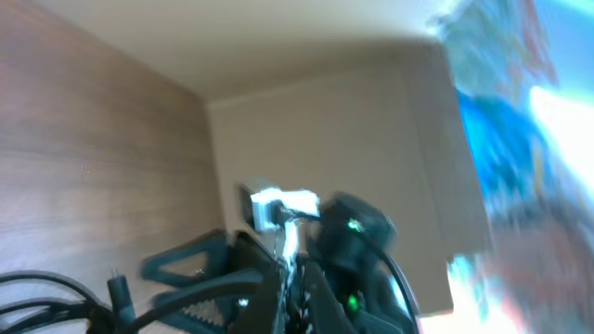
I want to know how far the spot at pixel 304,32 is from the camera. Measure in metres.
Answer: 0.697 metres.
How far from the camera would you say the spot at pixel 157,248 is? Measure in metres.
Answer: 0.633 metres.
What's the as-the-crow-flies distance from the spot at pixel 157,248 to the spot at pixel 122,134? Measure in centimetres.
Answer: 24.4 centimetres.
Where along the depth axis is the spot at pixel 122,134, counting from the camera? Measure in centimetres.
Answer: 59.2 centimetres.
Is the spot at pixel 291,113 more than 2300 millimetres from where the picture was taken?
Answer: No.
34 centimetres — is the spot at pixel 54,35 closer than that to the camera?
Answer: No.
